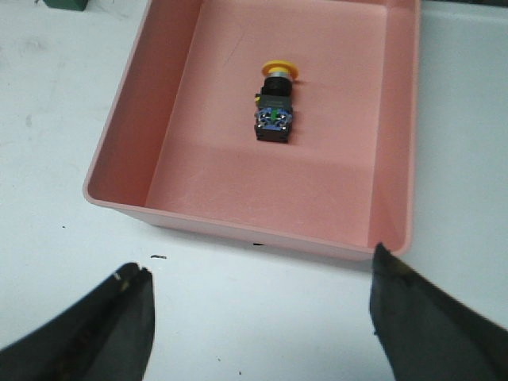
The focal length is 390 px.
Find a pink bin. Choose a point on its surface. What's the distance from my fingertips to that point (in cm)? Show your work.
Where the fingertips would meet: pixel (261, 288), depth ≈ 11.7 cm
Pink bin: pixel (180, 162), depth ≈ 39.8 cm
Ahead = object depth - fingertip depth = 39.8 - 11.7 = 28.1 cm
Right of the fingertips ≈ -7.5 cm
Down from the fingertips ≈ -5.1 cm
Total distance = sqrt(ahead^2 + right^2 + down^2) = sqrt(28.1^2 + (-7.5)^2 + (-5.1)^2) = 29.5 cm
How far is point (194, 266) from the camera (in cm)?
36.7
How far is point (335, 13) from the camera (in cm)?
45.2
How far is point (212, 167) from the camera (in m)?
0.395
